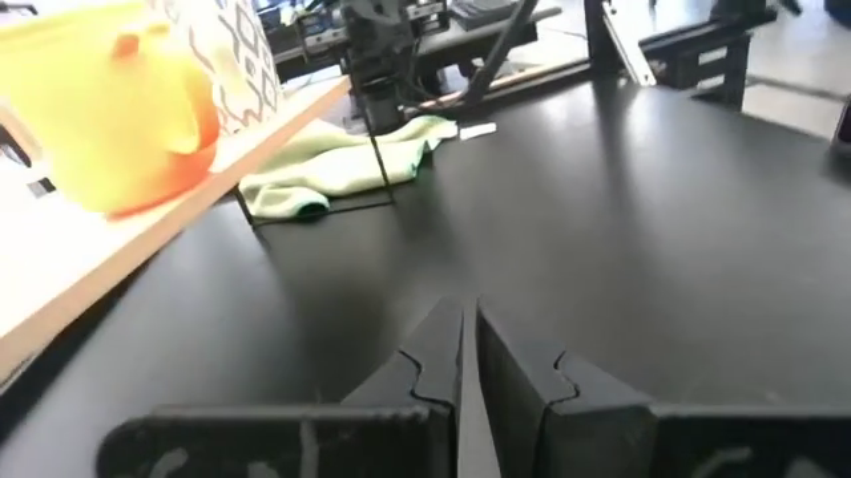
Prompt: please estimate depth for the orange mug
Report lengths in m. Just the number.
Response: 0.196

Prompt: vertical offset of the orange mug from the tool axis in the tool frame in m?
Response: up: 0.047

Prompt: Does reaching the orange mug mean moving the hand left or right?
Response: left

